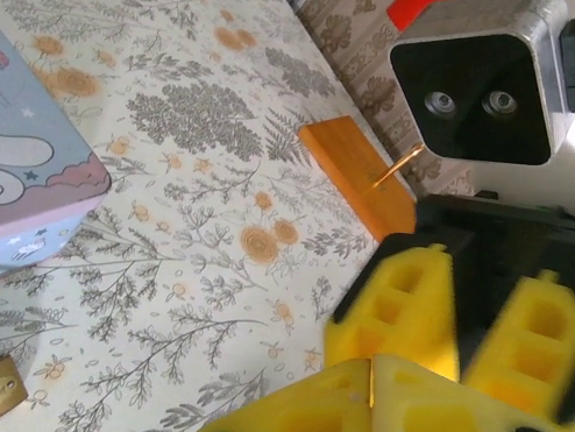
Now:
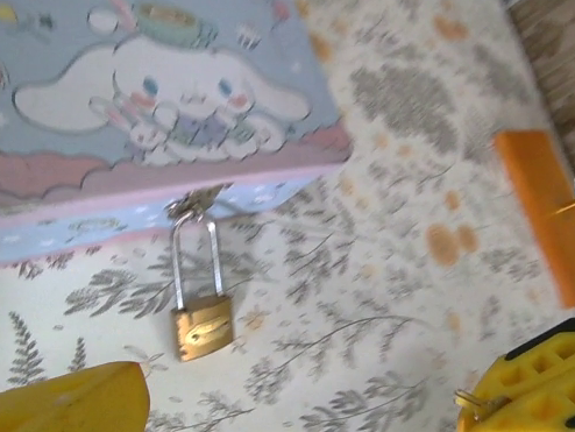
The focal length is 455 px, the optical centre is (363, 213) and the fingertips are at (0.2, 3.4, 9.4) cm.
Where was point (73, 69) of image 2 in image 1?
out of view
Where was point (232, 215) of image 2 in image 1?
[2, 274]
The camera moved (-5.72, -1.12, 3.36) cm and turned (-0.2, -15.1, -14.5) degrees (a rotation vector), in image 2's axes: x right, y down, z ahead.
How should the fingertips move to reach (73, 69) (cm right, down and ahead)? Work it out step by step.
In image 1: out of view, so can't triangulate
Depth by eye ≈ 16.9 cm
Right of the camera = (x - centre x) * depth / focal length = (73 - 363) * 16.9 / 455 = -10.8 cm
Down from the camera = (y - centre y) * depth / focal length = (69 - 213) * 16.9 / 455 = -5.3 cm
From the fingertips = (right, down, depth) - fingertips = (-10.8, -5.3, 16.9) - (0.2, 3.4, 9.4) = (-11.0, -8.7, 7.5) cm
Between the fingers? no
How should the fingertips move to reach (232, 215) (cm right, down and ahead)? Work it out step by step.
In image 1: (2, 274)
Lens distortion: small
Without the rotation = (2, 274) rotated by (0.2, 15.1, 14.5) degrees = (163, 199)
Parallax in x = 163 - 232 = -69 px
Pixels from centre = 163 - 363 = -200 px
Depth = (focal length * move right - pixels from centre * move ahead) / parallax = (455 * (-5.72) - (-200) * 3.36) / (-69) = (-2602.6 - (-672)) / (-69) = -1930.6 / (-69) = 28.0 cm
Right of the camera = (x - centre x) * depth / focal length = (232 - 363) * 28.0 / 455 = -8.1 cm
Down from the camera = (y - centre y) * depth / focal length = (215 - 213) * 28.0 / 455 = 0.1 cm
From the fingertips = (right, down, depth) - fingertips = (-8.1, 0.1, 28.0) - (0.2, 3.4, 9.4) = (-8.3, -3.3, 18.6) cm
Between the fingers? no
